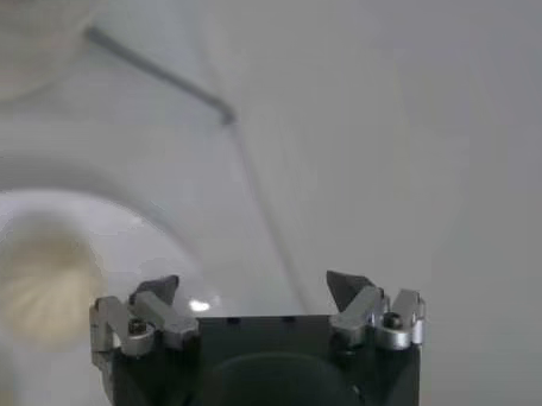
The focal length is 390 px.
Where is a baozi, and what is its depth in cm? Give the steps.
Position in the image: (41, 276)
Edge pixels: (21, 338), (64, 228)
Size in the image = sqrt((64 - 21)^2 + (338 - 228)^2) = 118 px
Real size: about 9.0 cm
Distance from the camera = focal length * real size / size in the image = 390 * 9.0 / 118 = 29.7 cm
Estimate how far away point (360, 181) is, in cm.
47.0
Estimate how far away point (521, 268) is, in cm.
37.8
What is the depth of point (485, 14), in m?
0.378
